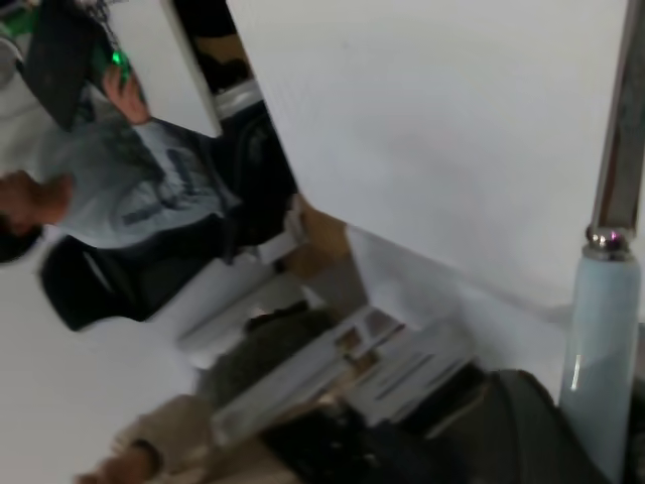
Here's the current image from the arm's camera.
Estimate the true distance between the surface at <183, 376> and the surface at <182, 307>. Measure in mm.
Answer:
346mm.
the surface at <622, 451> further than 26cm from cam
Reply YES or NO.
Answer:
NO.
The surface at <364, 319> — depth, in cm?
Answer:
141.9cm.
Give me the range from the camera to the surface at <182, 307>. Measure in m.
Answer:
2.794m.
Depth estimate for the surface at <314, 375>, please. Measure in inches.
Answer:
56.9in.
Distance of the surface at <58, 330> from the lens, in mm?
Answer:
2550mm.
